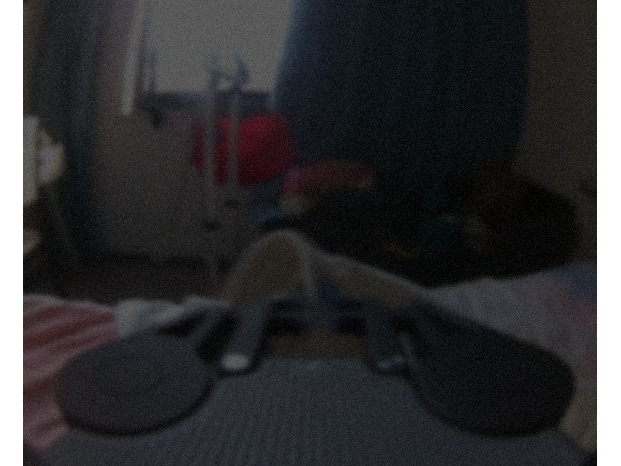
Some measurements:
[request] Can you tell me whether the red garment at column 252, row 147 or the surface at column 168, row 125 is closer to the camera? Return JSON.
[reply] {"result": "red garment at column 252, row 147"}
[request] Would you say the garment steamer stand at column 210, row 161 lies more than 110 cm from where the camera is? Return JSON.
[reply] {"result": false}
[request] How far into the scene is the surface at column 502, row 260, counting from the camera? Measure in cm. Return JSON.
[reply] {"result_cm": 85.6}
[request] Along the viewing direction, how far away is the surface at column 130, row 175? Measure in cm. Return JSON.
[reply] {"result_cm": 115.3}
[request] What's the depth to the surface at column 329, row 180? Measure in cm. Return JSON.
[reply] {"result_cm": 103.3}
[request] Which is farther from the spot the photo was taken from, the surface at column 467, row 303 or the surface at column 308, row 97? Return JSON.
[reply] {"result": "surface at column 308, row 97"}
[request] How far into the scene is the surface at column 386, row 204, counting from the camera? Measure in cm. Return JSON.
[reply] {"result_cm": 80.7}
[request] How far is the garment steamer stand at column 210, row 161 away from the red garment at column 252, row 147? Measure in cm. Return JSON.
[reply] {"result_cm": 22.9}
